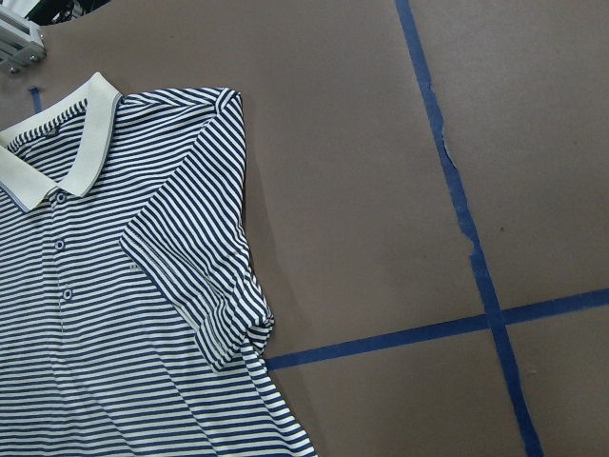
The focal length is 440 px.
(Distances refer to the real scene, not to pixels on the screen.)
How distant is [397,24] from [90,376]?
40.8 centimetres

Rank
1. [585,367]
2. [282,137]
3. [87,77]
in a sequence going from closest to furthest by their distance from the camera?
[585,367] < [282,137] < [87,77]

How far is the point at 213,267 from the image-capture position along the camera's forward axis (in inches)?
14.14

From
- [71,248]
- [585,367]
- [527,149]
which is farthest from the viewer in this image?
[71,248]

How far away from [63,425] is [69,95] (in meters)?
0.329

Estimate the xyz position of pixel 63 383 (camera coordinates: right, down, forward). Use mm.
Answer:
(-227, 146, 410)

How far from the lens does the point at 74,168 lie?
1.466ft

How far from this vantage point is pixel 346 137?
0.355 meters

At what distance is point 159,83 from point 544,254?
0.371 meters

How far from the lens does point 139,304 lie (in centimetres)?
39.7

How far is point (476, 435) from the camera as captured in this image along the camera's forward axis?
291mm

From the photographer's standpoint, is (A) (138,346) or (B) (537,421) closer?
(B) (537,421)

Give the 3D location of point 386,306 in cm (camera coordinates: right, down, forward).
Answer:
(6.0, 5.8, 32.4)

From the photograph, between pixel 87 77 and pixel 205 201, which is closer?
pixel 205 201

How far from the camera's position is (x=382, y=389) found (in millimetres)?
316

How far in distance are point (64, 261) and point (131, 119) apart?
0.155 meters

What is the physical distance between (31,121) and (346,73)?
351 millimetres

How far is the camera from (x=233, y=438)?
345mm

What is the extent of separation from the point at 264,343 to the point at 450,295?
5.80 inches

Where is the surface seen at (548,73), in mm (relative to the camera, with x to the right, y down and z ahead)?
(170, -107, 307)

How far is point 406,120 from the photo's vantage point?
339 mm

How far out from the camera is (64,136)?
45.3 cm
